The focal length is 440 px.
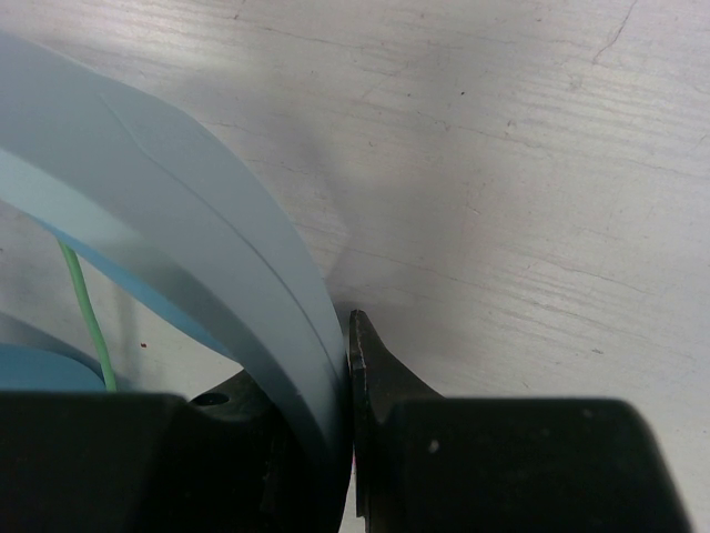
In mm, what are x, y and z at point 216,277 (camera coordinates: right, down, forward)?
(-20, 1, 63)

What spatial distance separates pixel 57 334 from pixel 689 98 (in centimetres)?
23.4

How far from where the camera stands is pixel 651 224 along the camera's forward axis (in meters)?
0.12

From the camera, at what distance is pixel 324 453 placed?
81 millimetres

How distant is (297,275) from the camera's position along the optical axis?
0.282 feet

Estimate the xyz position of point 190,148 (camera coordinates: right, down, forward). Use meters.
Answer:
(-0.026, -0.020, 0.069)

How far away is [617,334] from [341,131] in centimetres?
10.4

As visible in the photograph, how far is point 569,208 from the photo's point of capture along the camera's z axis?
0.12 metres

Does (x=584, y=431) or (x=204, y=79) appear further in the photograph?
(x=204, y=79)

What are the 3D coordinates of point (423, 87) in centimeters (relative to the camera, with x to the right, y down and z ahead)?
(1.8, -5.0, 11.8)

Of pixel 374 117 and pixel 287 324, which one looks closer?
pixel 287 324

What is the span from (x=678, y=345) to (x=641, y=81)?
0.254ft

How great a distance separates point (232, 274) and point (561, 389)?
0.12m

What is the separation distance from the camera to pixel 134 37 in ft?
0.42

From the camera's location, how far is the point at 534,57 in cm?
10.9

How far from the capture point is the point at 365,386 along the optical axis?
82 millimetres

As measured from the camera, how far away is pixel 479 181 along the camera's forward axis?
12.4 centimetres

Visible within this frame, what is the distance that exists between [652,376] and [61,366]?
0.722 feet

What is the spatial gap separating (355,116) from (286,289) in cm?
6.7

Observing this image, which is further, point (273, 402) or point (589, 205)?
point (589, 205)

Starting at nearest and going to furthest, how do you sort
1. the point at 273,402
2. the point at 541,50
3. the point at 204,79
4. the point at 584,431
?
the point at 584,431 < the point at 273,402 < the point at 541,50 < the point at 204,79

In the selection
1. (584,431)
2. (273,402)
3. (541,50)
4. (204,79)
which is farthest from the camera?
(204,79)

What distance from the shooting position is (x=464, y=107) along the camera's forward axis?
0.12 metres
